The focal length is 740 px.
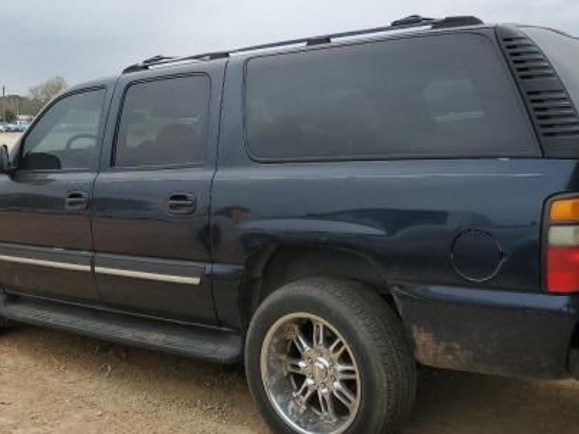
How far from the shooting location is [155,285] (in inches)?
155

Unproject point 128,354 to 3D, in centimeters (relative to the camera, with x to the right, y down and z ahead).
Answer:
(-106, 90, 491)

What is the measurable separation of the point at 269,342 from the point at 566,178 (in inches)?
59.5

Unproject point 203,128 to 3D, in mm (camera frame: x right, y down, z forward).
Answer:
(-443, -455, 3853)

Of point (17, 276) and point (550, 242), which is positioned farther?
point (17, 276)

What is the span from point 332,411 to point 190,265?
1.04 metres

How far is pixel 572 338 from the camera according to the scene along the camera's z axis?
2666mm

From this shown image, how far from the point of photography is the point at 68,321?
14.7 feet

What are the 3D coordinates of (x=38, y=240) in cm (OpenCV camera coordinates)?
(-154, 15, 461)

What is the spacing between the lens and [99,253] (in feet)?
13.8

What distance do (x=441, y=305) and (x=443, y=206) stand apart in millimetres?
390

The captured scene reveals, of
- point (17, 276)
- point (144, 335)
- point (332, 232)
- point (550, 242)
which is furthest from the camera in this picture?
point (17, 276)

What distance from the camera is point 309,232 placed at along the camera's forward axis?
128 inches

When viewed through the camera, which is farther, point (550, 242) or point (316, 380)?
point (316, 380)

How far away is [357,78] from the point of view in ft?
10.8

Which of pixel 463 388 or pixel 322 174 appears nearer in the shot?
pixel 322 174

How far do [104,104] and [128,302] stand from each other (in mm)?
1196

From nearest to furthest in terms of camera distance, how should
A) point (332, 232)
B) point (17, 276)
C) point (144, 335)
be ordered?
point (332, 232), point (144, 335), point (17, 276)

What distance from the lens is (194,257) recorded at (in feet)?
12.3

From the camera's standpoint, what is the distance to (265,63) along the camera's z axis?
3.70m

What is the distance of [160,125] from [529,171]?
213 cm

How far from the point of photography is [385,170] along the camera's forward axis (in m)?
3.08

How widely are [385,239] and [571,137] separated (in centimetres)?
81
